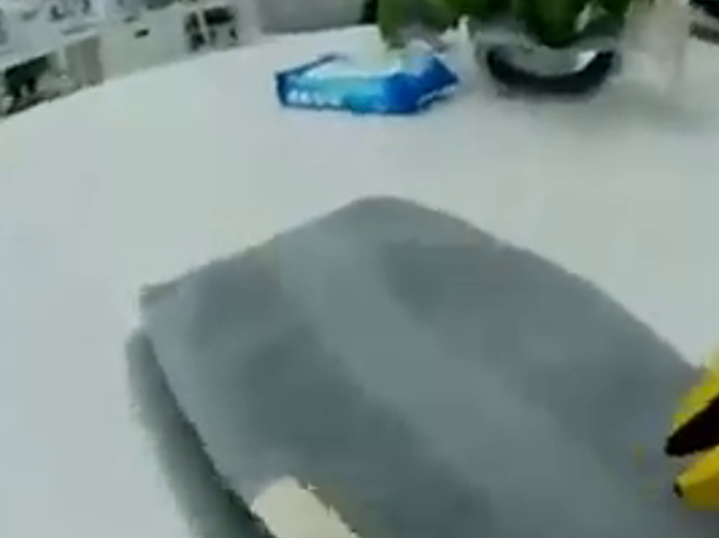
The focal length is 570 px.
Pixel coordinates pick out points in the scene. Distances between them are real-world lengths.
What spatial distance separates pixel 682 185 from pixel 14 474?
47.1 cm

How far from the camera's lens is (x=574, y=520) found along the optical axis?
0.147 metres

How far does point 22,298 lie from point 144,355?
127mm

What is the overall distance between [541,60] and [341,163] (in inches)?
11.87

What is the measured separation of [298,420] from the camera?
187mm

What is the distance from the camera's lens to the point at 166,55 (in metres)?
2.506

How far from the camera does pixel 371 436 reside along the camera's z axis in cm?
17.9

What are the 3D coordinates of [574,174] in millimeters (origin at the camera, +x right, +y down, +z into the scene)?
(159, -76, 409)

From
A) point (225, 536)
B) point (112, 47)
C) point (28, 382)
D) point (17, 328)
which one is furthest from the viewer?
point (112, 47)

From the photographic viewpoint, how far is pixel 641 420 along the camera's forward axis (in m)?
0.176

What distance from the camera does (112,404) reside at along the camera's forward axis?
0.226 meters

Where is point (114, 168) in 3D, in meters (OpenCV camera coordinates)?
(-0.224, -0.100, 0.492)

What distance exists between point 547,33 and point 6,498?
0.585 m

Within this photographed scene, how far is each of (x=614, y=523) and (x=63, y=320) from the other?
0.283 meters

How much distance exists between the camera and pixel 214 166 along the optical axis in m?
0.460

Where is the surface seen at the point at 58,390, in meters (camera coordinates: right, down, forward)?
(-0.142, 0.050, 0.237)

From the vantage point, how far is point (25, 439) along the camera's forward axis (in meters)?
0.212

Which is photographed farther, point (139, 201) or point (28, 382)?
point (139, 201)

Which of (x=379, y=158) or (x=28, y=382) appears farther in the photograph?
(x=379, y=158)

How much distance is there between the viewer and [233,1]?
2759 millimetres

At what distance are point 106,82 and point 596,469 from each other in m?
1.033

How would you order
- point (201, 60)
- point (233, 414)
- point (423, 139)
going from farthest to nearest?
point (201, 60) → point (423, 139) → point (233, 414)

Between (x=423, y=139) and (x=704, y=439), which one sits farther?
(x=423, y=139)
